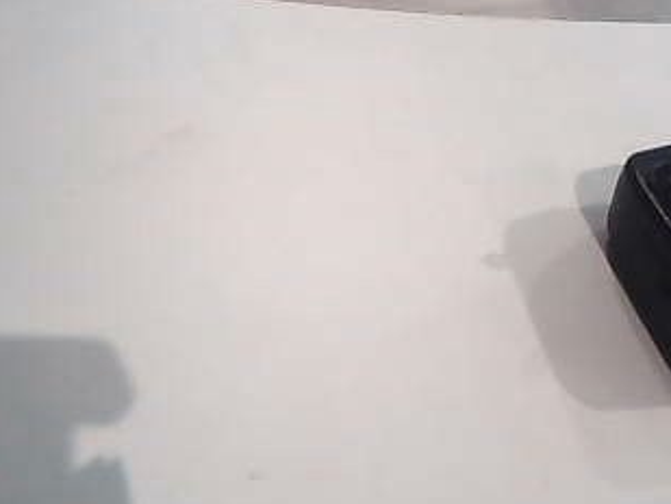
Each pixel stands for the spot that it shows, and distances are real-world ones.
The distance from the spot at pixel (x=48, y=161) to the spot at pixel (x=302, y=476) is 192 millimetres.
Out of the spot at pixel (x=48, y=161) and the spot at pixel (x=302, y=476), closest to the camera is the spot at pixel (x=302, y=476).
Comparing the spot at pixel (x=602, y=324) with the spot at pixel (x=263, y=487), the object at greater depth is the spot at pixel (x=602, y=324).
